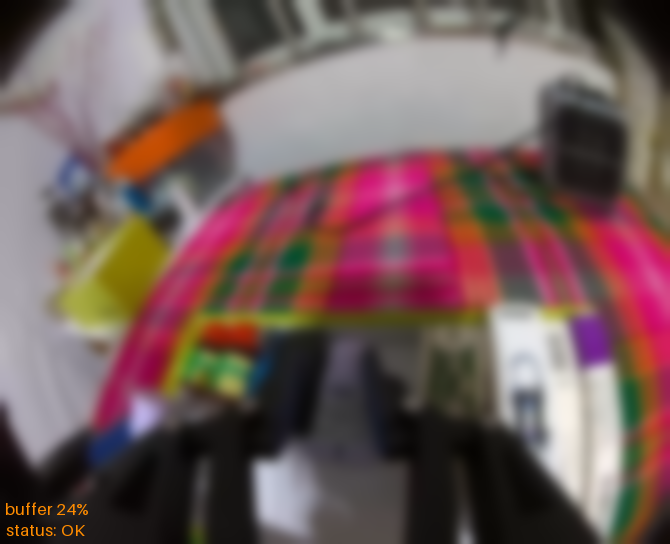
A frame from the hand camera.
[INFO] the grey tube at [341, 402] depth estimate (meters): 0.105
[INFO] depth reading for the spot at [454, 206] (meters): 0.233
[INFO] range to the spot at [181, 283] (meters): 0.307
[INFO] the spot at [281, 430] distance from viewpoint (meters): 0.072
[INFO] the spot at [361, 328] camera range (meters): 0.148
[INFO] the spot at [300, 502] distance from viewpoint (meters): 0.107
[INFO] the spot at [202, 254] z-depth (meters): 0.340
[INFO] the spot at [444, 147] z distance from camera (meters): 0.471
